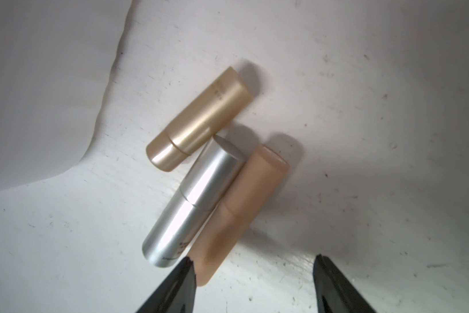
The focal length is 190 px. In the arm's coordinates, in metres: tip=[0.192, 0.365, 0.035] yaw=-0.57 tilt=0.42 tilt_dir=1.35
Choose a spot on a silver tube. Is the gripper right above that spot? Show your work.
Silver tube: at (215, 169)
Spot straight below the gripper: (260, 241)
Gap right in the picture ≈ -0.022 m
Gap up in the picture ≈ 0.043 m
Picture right, in the arm's axes = (cos(yaw), sin(yaw)) = (cos(-0.57), sin(-0.57)) = (0.842, -0.540)
Picture up, in the arm's axes = (-sin(yaw), cos(yaw)) = (0.540, 0.842)
Move = gap right * picture right + gap up * picture up = -0.022 * (0.842, -0.540) + 0.043 * (0.540, 0.842) = (0.005, 0.048) m
Target = tip + move = (0.192, 0.365) + (0.005, 0.048) = (0.197, 0.413) m
Distance to move = sqrt(0.005^2 + 0.048^2) = 0.048 m
Lined up (within 0.02 m)? 0.048 >= 0.02, so no
